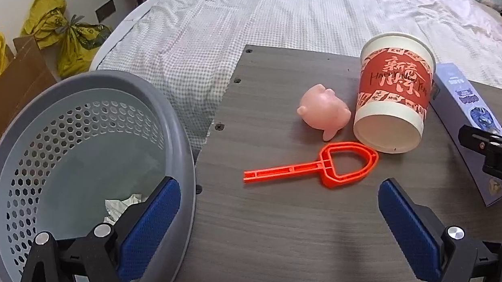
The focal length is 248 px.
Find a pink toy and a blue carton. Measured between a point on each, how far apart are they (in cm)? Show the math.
Pink toy: pixel (322, 114), depth: about 17.6 cm
Blue carton: pixel (469, 114), depth: about 17.6 cm
Offset in the image plane: about 14.1 cm
Depth offset = 17.6 - 17.6 = 0.0 cm
Total distance = sqrt(offset in the image plane^2 + depth offset^2) = sqrt(14.1^2 + 0.0^2) = 14.1 cm
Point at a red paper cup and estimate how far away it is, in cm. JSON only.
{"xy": [395, 98], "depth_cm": 15.6}
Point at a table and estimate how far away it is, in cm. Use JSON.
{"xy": [300, 243], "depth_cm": 14.6}
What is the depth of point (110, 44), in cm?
47.4
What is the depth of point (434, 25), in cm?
53.4
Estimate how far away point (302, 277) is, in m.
0.131
